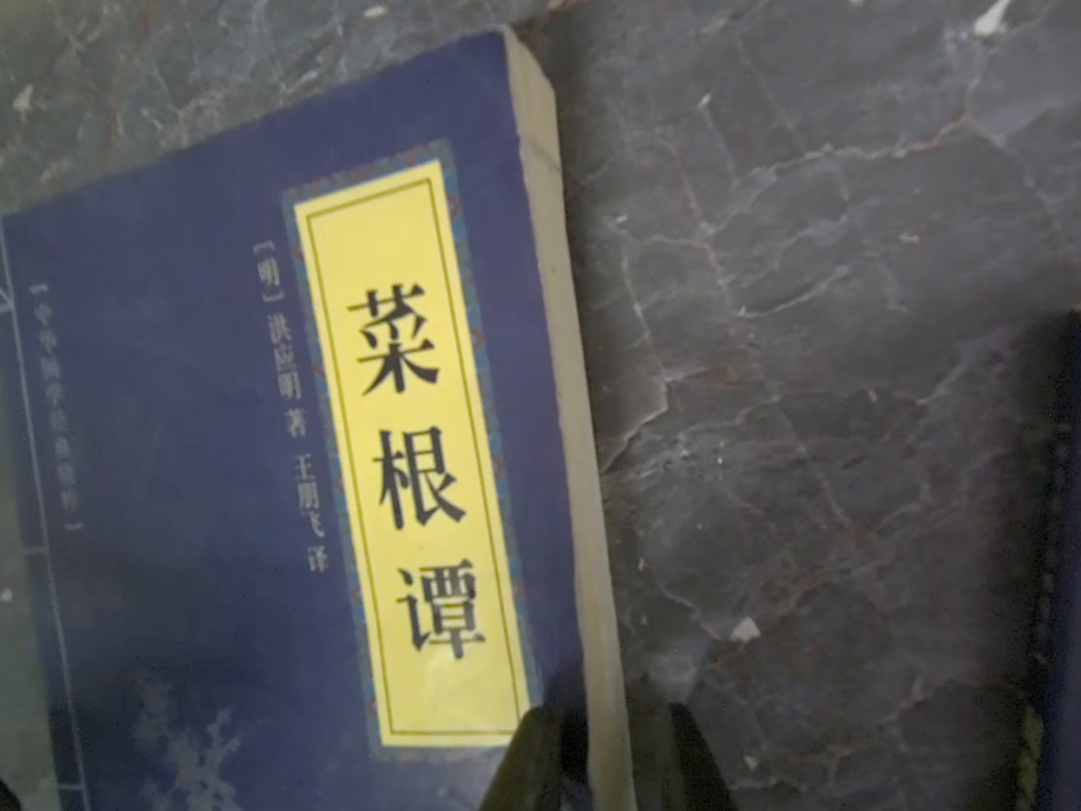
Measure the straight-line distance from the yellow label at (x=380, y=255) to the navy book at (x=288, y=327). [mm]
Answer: 23 millimeters
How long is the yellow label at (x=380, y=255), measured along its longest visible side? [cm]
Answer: 9.1 centimeters
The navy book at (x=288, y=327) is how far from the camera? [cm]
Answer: 10.4 centimeters
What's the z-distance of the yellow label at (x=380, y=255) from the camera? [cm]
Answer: 9.7 centimeters
